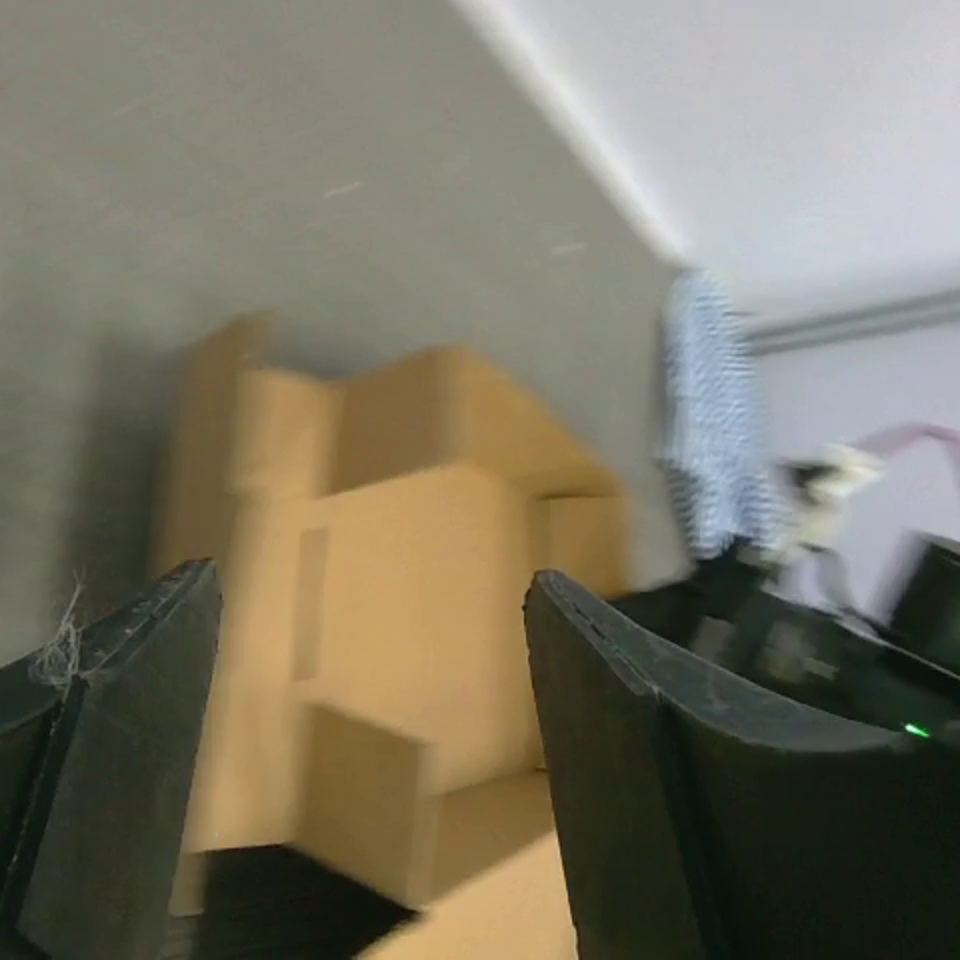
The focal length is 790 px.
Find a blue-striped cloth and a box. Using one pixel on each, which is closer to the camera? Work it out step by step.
Blue-striped cloth: pixel (711, 451), depth ≈ 76.7 cm
Box: pixel (379, 511), depth ≈ 36.8 cm
Compare the depths: 36.8 < 76.7
Answer: box
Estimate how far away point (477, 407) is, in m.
0.365
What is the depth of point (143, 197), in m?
0.319
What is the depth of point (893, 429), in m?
0.837
